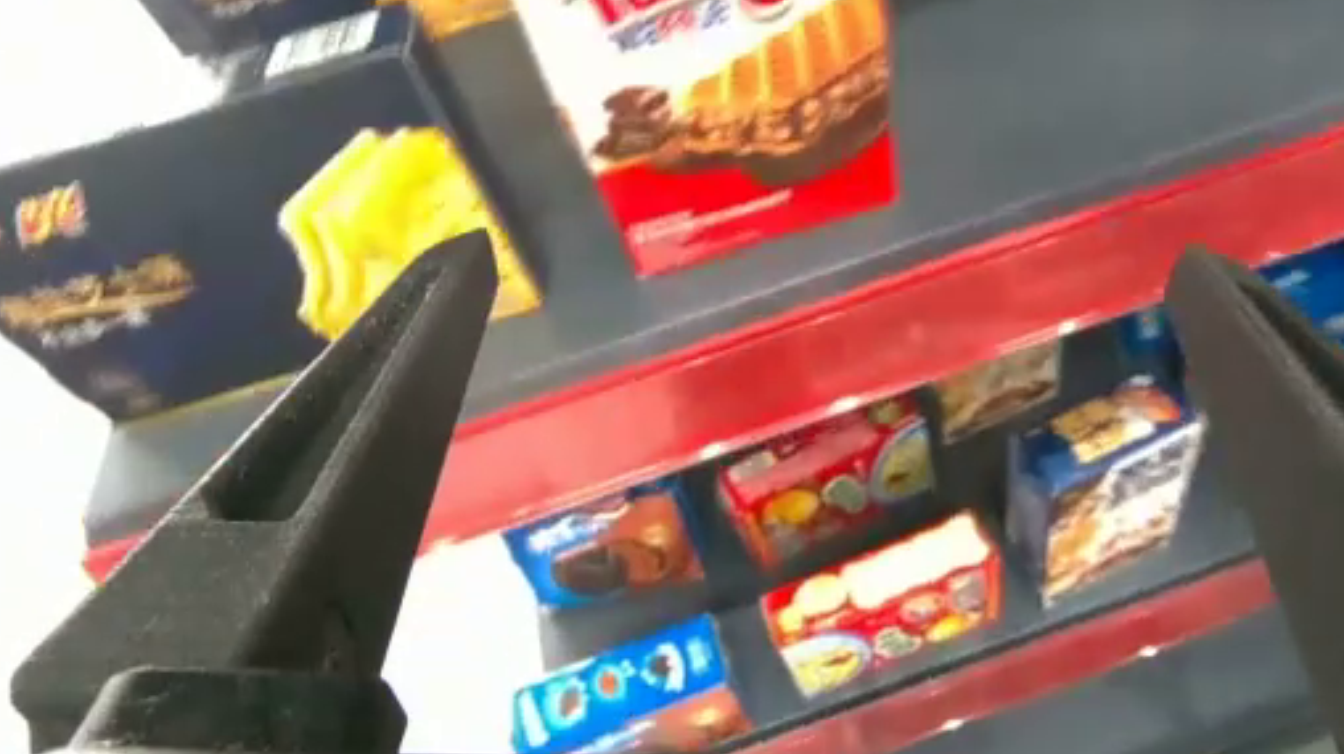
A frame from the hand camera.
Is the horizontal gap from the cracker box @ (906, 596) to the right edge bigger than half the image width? No.
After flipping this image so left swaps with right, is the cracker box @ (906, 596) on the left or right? Left.
